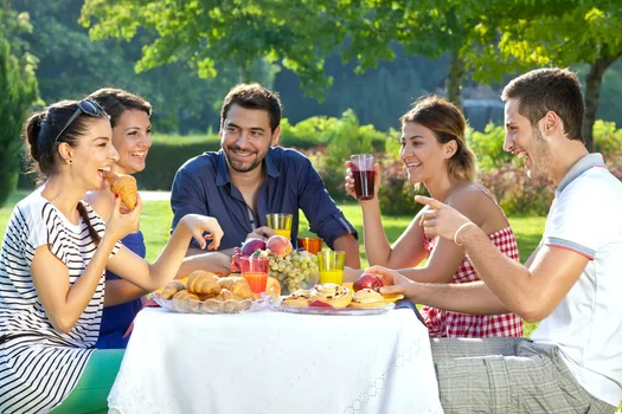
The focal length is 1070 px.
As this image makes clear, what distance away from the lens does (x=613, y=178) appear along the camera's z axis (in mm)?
3876

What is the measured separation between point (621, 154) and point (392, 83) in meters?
41.9

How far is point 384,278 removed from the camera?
4.33 m

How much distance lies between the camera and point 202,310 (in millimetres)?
3699

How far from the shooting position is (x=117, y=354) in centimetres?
399

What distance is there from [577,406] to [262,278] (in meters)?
1.27

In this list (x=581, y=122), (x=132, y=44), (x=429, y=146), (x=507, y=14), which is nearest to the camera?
(x=581, y=122)

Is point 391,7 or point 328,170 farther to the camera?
point 328,170

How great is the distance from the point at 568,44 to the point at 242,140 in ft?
35.4

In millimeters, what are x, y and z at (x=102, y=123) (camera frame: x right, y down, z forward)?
(-825, -330, 4222)

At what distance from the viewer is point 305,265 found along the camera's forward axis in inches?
176

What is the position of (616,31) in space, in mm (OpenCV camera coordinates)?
(3870, -2227, 13506)

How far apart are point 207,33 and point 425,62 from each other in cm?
4502

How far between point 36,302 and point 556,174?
2.03 metres

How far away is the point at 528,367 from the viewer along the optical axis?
3771 millimetres

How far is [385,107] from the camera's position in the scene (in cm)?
6719

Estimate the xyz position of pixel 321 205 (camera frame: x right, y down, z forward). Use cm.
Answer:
(6, -1, 621)

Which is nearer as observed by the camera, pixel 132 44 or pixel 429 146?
pixel 429 146

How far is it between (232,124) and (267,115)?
0.65ft

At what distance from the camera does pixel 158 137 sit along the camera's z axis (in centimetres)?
3669

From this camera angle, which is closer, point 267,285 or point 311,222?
point 267,285

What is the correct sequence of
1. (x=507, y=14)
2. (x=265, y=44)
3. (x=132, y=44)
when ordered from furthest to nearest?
(x=132, y=44) → (x=265, y=44) → (x=507, y=14)

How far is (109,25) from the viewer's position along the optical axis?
975 inches
